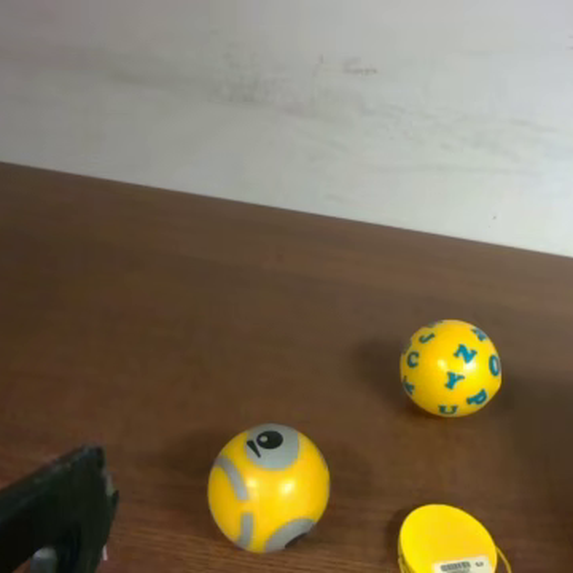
Query: Sliding the lettered ball seen at (451, 368) straight sideways out of the frame, which way is the shorter trip, left or right?
Result: right
Query: On a slide of this picture viewed from its printed side, which way from the lettered ball seen at (451, 368) is the yellow ball seen at (271, 471), right or left?
Result: left
